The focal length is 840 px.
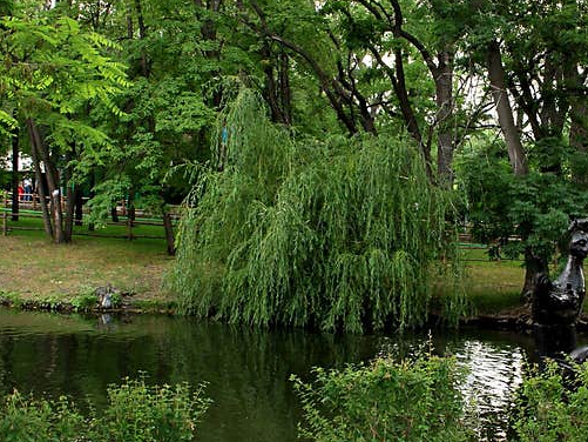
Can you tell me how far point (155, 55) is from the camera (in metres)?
28.2

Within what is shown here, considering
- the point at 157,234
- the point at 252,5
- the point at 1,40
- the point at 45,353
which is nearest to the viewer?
the point at 1,40

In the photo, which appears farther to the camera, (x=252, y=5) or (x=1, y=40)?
(x=252, y=5)

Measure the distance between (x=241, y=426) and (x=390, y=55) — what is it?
23192 mm

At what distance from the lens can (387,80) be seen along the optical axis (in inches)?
1232

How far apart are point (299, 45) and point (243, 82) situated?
4953mm

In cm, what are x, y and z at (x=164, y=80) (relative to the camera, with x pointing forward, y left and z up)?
(2668, 399, 436)

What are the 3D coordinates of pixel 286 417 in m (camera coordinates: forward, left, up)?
(11.92, 0.10, -2.81)

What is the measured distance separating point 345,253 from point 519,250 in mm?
4502

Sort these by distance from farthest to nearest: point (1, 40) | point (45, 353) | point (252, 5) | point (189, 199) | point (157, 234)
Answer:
point (157, 234) → point (252, 5) → point (189, 199) → point (45, 353) → point (1, 40)

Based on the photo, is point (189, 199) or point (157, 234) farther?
point (157, 234)

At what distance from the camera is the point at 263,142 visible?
20.0m

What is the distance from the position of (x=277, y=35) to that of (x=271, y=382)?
47.4ft

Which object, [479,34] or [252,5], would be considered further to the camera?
[252,5]

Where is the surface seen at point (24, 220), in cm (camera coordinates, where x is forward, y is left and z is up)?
(3780, 1178, 0)

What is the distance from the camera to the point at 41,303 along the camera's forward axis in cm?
2362

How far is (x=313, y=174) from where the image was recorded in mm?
19149

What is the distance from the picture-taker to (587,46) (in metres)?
19.2

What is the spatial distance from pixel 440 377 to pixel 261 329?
12.7 m

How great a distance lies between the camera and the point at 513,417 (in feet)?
38.0

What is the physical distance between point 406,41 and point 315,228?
9.29 metres

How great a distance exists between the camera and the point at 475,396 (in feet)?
42.3

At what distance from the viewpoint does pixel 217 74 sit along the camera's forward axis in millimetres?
26743
